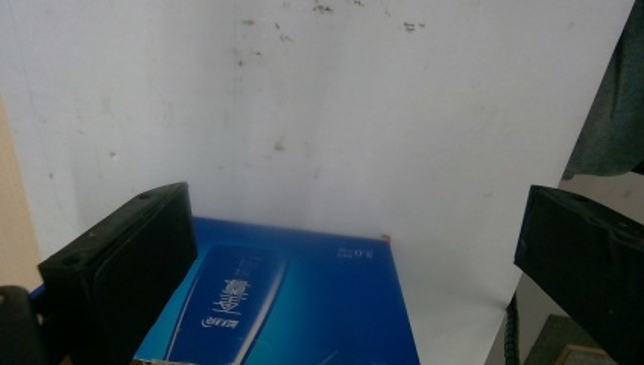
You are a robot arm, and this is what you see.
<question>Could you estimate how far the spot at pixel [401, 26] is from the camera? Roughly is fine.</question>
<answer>25 cm from the camera.</answer>
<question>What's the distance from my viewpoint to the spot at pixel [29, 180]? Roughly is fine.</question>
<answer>31 cm.</answer>
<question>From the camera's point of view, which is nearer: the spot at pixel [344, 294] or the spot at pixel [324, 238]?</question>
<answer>The spot at pixel [344, 294] is the nearer one.</answer>
